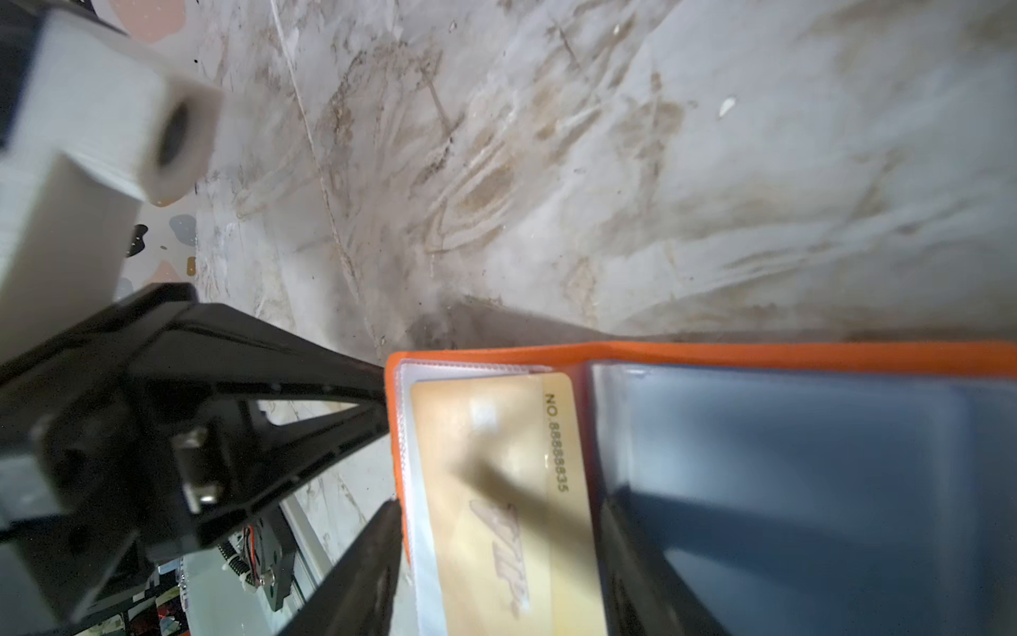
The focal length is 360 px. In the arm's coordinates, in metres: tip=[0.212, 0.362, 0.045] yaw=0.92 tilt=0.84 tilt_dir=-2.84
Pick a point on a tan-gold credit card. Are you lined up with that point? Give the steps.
Tan-gold credit card: at (496, 427)
Going straight down, the gripper lands at: (519, 505)
Gap right in the picture ~ -0.007 m
Gap up in the picture ~ 0.020 m
Picture right, in the arm's axes = (cos(yaw), sin(yaw)) = (cos(0.92), sin(0.92)) = (0.606, 0.796)
Picture up, in the arm's axes = (-sin(yaw), cos(yaw)) = (-0.796, 0.606)
Move = gap right * picture right + gap up * picture up = -0.007 * (0.606, 0.796) + 0.020 * (-0.796, 0.606) = (-0.020, 0.007) m
Target = tip + move = (0.212, 0.362) + (-0.020, 0.007) = (0.192, 0.369) m
Length of the move = sqrt((-0.020)**2 + 0.007**2) = 0.021 m
Lined up (within 0.02 m)? 0.021 >= 0.02, so no
